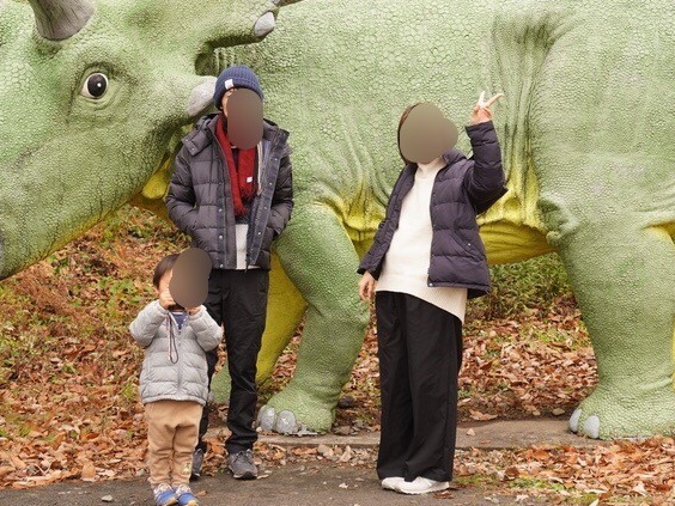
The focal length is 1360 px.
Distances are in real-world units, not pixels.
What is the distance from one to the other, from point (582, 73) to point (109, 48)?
2.29m

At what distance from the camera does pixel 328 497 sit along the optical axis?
582 cm

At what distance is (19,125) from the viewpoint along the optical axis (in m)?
5.98

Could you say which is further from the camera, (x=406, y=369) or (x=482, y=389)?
(x=482, y=389)

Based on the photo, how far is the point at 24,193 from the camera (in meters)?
5.98

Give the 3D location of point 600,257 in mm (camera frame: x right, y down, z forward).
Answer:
(1283, 23, 6644)

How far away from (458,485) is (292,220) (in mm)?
1564

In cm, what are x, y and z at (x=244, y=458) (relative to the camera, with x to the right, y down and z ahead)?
(-41, 92, 611)

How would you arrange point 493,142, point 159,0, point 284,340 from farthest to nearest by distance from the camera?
1. point 284,340
2. point 159,0
3. point 493,142

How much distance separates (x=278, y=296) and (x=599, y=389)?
1.87 meters

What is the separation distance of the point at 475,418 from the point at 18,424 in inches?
98.6

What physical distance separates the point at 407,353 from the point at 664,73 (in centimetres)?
202

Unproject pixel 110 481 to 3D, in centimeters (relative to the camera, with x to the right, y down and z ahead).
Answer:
(-103, 103, 620)

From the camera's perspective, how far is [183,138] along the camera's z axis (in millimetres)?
6487

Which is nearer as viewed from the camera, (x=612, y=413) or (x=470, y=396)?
(x=612, y=413)

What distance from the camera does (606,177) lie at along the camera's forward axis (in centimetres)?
663

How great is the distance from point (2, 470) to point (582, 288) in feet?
9.58

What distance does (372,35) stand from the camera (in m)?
6.92

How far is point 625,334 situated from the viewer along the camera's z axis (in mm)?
6722

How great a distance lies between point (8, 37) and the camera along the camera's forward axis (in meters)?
6.15

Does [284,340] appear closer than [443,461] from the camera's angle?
No

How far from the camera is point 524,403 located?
7.90 metres

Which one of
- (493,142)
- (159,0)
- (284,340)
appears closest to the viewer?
(493,142)
